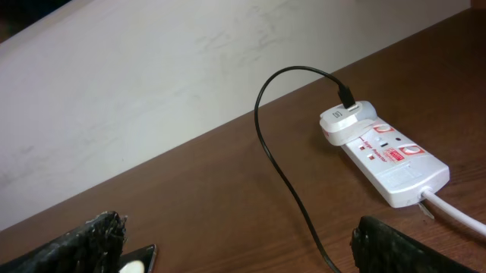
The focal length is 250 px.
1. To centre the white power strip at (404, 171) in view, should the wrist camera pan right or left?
right
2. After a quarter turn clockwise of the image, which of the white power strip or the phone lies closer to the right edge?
the white power strip
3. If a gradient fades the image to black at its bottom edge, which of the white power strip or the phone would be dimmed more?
the phone
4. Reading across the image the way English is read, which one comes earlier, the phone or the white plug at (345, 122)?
the phone
